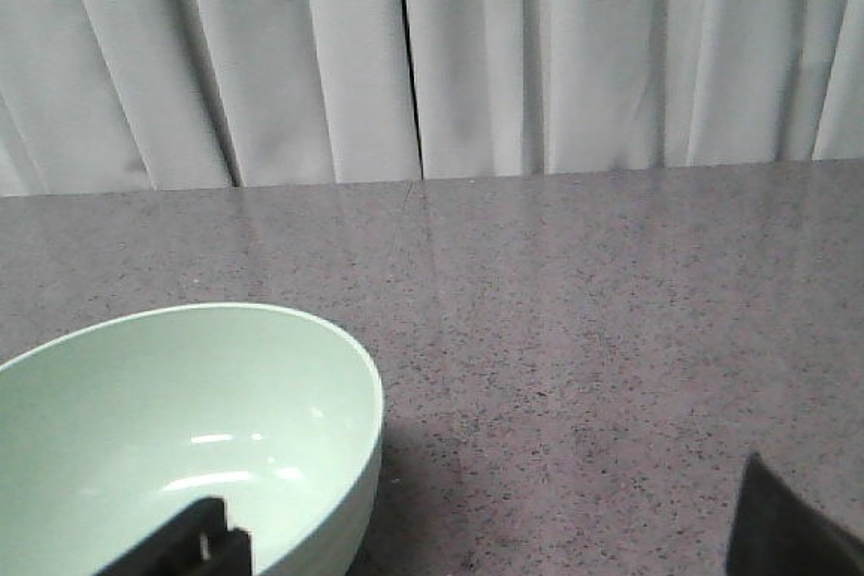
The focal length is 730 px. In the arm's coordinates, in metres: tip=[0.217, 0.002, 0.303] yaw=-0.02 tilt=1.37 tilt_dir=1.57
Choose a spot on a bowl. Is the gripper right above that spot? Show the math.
Bowl: pixel (135, 418)
Spot straight below the gripper: below the picture
Gap right in the picture: about -0.190 m
Gap up in the picture: about 0.218 m
Picture right, in the arm's axes = (cos(yaw), sin(yaw)) = (cos(-0.02), sin(-0.02)) = (1.000, -0.020)
Picture up, in the arm's axes = (-sin(yaw), cos(yaw)) = (0.020, 1.000)
Move = gap right * picture right + gap up * picture up = -0.190 * (1.000, -0.020) + 0.218 * (0.020, 1.000) = (-0.186, 0.222) m
New position = tip + move = (0.217, 0.002) + (-0.186, 0.222) = (0.031, 0.224) m
Distance to move = sqrt((-0.186)^2 + 0.222^2) = 0.290 m
Lined up (within 0.02 m)? 0.290 >= 0.02, so no
